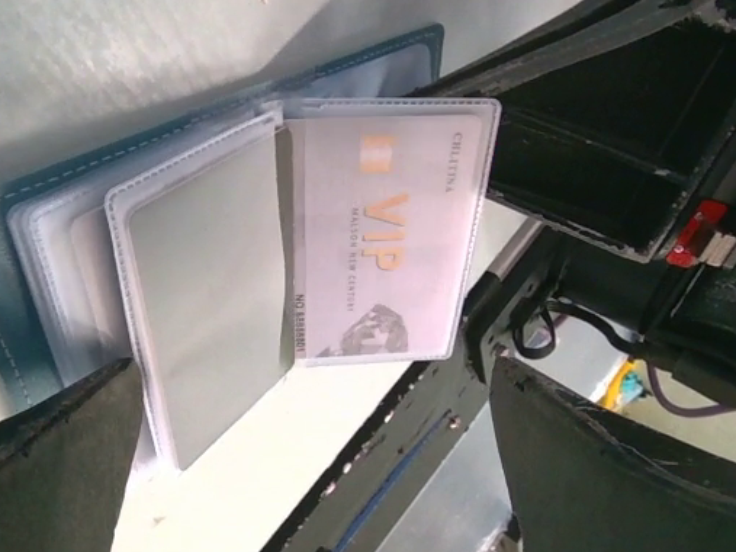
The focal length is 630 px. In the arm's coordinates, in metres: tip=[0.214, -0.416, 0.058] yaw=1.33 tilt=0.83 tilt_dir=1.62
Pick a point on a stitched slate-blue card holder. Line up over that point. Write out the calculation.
Stitched slate-blue card holder: at (383, 71)
Spot straight below the gripper: (227, 311)
Offset right in the image ≈ 0.075 m
Offset up in the image ≈ 0.043 m
Image right, in the arm's axes = (cos(yaw), sin(yaw)) = (cos(1.33), sin(1.33)) = (0.238, 0.971)
Image up, in the arm's axes = (-sin(yaw), cos(yaw)) = (-0.971, 0.238)
Move = offset right × image right + offset up × image up = 0.075 × (0.238, 0.971) + 0.043 × (-0.971, 0.238) = (-0.024, 0.083) m
Target = tip + move = (0.214, -0.416) + (-0.024, 0.083) = (0.190, -0.333) m
Distance to move = √((-0.024)² + 0.083²) = 0.086 m
Already lined up (within 0.02 m)? 0.086 ≥ 0.02, so no
